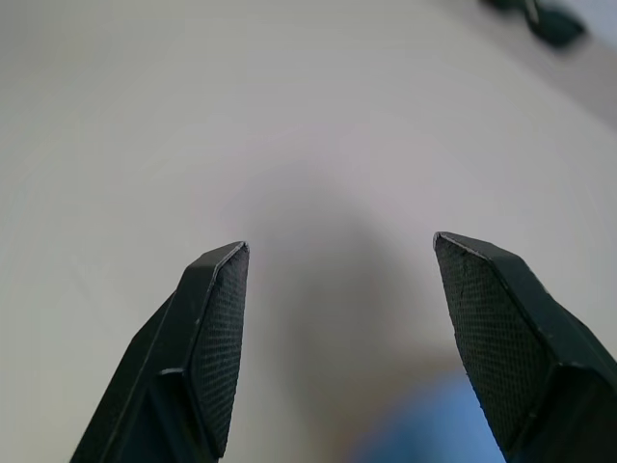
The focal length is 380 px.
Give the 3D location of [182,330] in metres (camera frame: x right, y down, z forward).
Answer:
(-0.020, 0.016, 0.064)

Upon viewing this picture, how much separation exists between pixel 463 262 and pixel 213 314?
5.5 cm

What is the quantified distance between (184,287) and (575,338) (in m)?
0.066

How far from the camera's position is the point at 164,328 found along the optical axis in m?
0.065

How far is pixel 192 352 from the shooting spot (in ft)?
0.200

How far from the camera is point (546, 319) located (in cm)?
6.1

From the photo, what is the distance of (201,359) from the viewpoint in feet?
0.209

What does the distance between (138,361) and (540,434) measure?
0.066 m

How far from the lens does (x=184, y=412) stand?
0.202 ft

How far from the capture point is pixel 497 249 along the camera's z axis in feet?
0.263

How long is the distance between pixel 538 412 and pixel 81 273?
175mm

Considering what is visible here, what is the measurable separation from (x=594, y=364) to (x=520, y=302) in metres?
0.013

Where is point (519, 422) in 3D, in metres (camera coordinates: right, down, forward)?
(0.037, 0.033, 0.064)

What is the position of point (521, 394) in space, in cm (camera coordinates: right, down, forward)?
(3.6, 2.7, 6.3)

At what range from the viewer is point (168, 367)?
0.059 metres

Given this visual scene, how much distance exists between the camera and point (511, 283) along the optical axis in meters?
0.068

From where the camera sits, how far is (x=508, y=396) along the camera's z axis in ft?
0.220

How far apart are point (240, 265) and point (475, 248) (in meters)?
0.054
